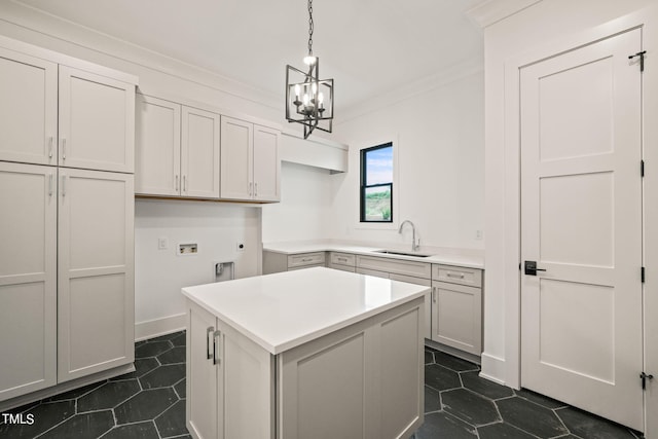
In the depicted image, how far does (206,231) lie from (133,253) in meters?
1.07

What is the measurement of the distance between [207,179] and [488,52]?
2.83m

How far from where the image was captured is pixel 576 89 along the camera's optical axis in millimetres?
1964

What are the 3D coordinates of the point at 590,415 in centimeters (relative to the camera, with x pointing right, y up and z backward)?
(173, -130, -189)

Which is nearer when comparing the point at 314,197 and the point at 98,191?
the point at 98,191

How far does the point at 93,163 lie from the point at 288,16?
6.49ft

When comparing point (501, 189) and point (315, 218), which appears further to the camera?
point (315, 218)

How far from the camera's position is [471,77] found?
315 centimetres

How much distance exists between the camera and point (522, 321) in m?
2.19

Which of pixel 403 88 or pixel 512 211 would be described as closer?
pixel 512 211

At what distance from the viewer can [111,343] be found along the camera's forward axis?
2.31 meters

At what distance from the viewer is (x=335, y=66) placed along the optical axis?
3270 millimetres

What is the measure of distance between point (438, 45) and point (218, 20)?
2096mm

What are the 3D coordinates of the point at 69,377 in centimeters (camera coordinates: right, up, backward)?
(-192, -117, -212)

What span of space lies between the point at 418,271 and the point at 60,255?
304 cm

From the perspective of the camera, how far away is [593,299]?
1.90 meters

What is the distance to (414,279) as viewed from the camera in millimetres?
3023

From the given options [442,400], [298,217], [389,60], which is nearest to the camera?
[442,400]

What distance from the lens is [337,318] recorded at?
3.84ft

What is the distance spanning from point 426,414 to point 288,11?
10.6ft

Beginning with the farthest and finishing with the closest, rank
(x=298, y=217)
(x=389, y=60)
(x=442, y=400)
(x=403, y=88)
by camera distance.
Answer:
1. (x=298, y=217)
2. (x=403, y=88)
3. (x=389, y=60)
4. (x=442, y=400)

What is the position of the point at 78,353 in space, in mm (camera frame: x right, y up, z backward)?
(-1889, -1008, -2164)

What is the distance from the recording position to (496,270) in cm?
234
